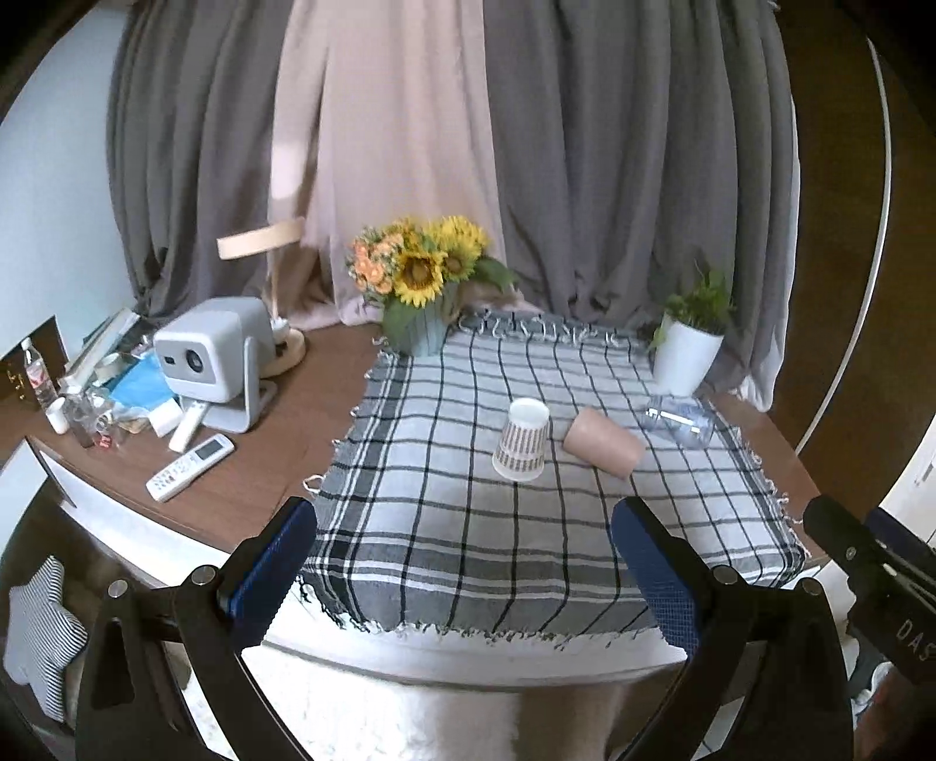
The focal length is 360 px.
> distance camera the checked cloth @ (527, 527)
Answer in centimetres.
40.2 cm
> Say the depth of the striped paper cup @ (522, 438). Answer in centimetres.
43.3 cm
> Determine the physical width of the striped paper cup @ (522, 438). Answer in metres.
0.060 m
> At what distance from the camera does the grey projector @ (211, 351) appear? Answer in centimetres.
39.6 cm
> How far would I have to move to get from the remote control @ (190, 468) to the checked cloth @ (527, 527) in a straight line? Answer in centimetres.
47.2 cm
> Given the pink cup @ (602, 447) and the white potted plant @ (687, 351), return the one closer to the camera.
the pink cup
